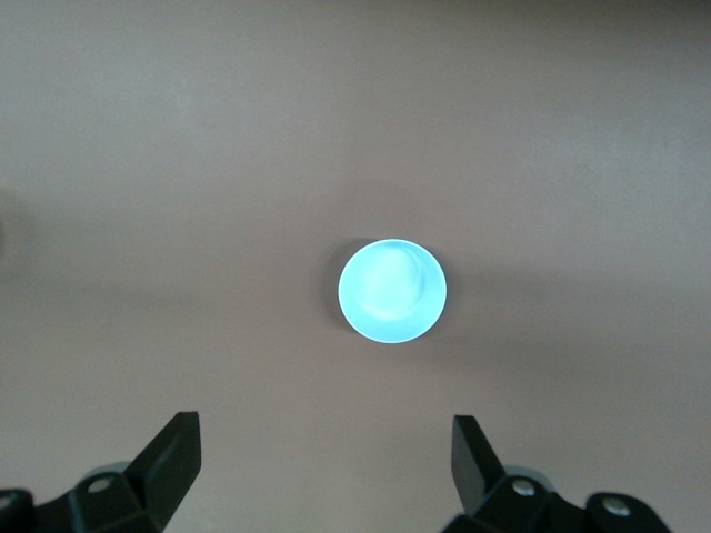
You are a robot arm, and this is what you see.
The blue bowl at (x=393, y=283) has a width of 12.1 centimeters.
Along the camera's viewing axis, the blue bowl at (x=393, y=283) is 51.8 centimeters out.
